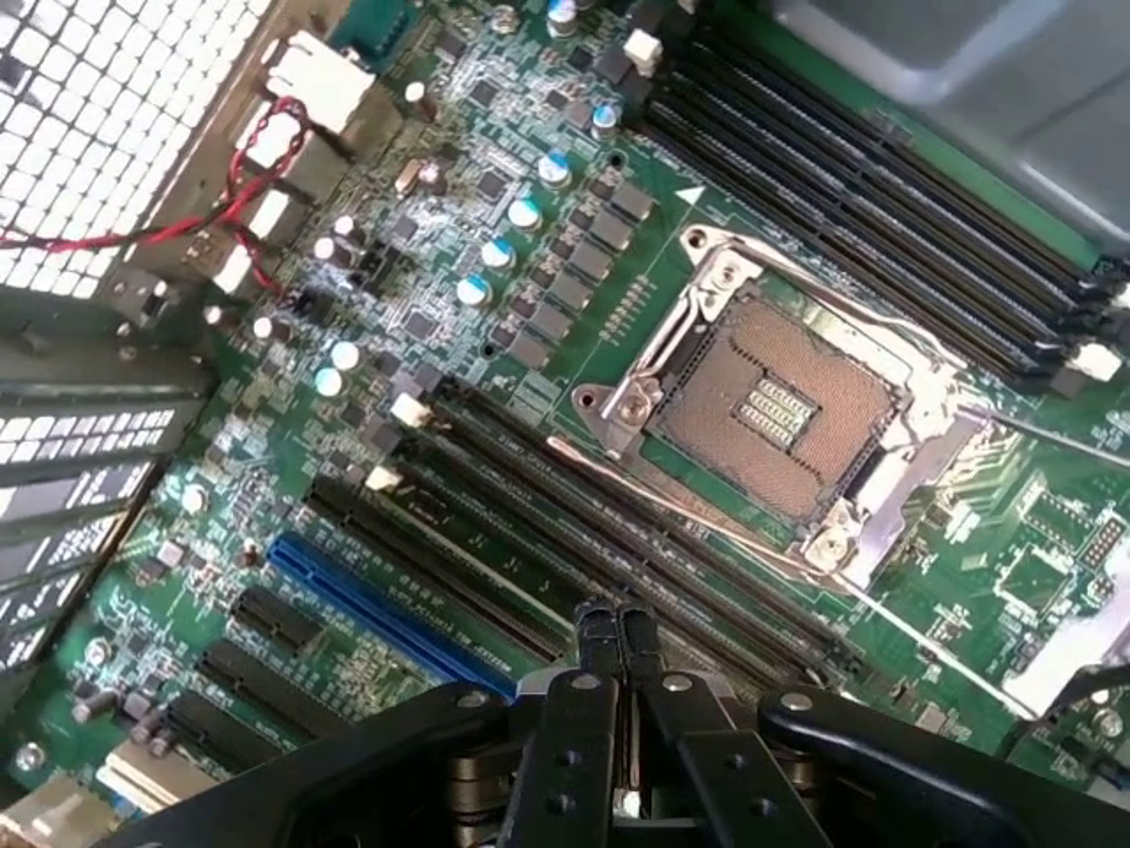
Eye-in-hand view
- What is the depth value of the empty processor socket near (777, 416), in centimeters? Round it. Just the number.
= 20
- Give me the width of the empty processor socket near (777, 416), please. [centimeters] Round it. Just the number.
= 6
